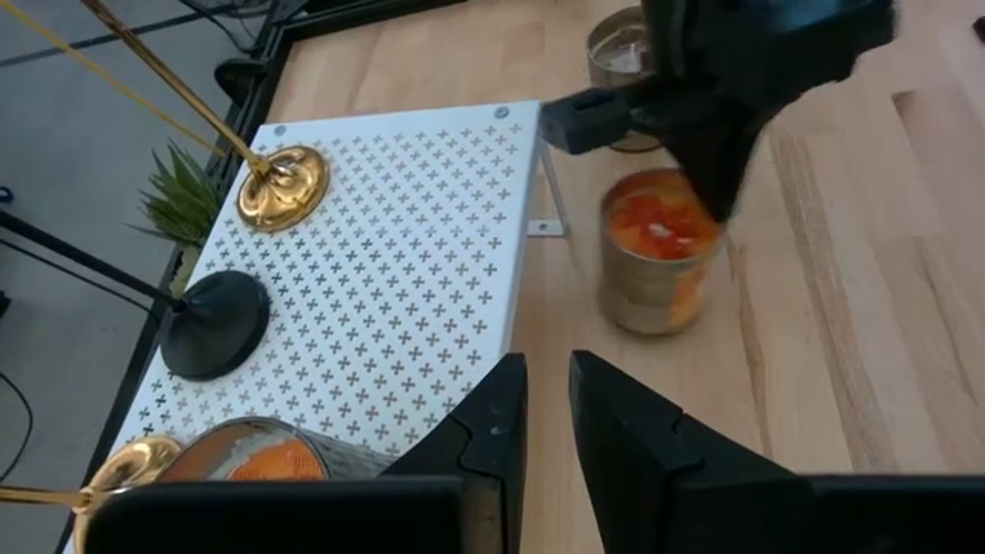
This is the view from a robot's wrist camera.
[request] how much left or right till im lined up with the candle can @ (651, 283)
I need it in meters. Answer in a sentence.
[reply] Taken left-right from the claw, the candle can @ (651, 283) is located 0.086 m to the right.
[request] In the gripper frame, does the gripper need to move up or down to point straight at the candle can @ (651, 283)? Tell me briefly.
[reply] Move the gripper down.
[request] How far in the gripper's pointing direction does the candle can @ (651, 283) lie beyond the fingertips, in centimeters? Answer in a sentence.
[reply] The approach depth from the fingertips to the candle can @ (651, 283) is about 19.6 cm.
